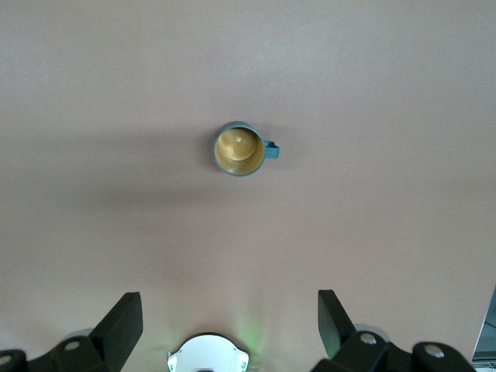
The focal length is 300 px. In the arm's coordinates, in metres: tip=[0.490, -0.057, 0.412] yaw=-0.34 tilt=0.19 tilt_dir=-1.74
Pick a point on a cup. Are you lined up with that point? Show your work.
Cup: at (242, 150)
Spot straight below the gripper: (233, 153)
Error right in the picture ≈ 0.015 m
Error up in the picture ≈ 0.005 m
Picture right, in the arm's axes = (cos(yaw), sin(yaw)) = (cos(-0.34), sin(-0.34)) = (0.943, -0.333)
Picture up, in the arm's axes = (-sin(yaw), cos(yaw)) = (0.333, 0.943)
Move = error right × picture right + error up × picture up = 0.015 × (0.943, -0.333) + 0.005 × (0.333, 0.943) = (0.016, 0.000) m
Target = tip + move = (0.490, -0.057) + (0.016, 0.000) = (0.506, -0.057) m
Length of the move = √(0.016² + 0.000²) = 0.016 m
Lined up (within 0.02 m)? 0.016 < 0.02, so yes
